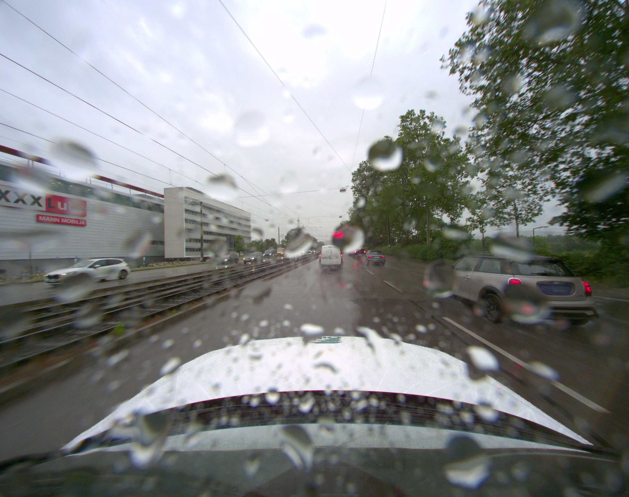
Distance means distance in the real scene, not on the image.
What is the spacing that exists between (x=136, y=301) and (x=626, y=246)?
1689 cm

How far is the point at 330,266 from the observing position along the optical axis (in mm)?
15991

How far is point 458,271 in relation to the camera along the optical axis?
19.8 feet

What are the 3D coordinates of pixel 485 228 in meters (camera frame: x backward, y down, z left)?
(-15.77, -1.24, -11.14)

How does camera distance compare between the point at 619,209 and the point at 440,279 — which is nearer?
the point at 440,279

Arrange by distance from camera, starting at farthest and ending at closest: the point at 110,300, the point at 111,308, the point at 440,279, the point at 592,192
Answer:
the point at 110,300 → the point at 592,192 → the point at 111,308 → the point at 440,279

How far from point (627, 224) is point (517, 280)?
7.78 meters

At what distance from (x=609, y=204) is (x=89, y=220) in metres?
97.6

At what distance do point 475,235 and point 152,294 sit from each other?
22.2 meters

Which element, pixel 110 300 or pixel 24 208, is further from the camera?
pixel 24 208

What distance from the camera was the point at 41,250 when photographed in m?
57.3

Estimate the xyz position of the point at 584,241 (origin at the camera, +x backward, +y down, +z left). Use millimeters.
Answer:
(-9184, -206, -10368)

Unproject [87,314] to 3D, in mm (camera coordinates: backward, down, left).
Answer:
(-6765, 1910, 6652)

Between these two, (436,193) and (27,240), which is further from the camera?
(27,240)

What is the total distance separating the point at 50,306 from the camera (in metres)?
8.68

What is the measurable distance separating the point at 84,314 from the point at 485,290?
411 inches

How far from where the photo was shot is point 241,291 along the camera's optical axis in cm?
836

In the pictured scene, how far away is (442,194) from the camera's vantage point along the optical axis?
26.6 m

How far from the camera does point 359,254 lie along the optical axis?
32.9 meters

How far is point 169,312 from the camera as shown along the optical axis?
674 cm

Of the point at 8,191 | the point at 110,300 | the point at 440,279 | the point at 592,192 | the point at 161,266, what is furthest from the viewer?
the point at 8,191

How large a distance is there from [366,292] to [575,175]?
32.7 ft

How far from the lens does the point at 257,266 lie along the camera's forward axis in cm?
2680
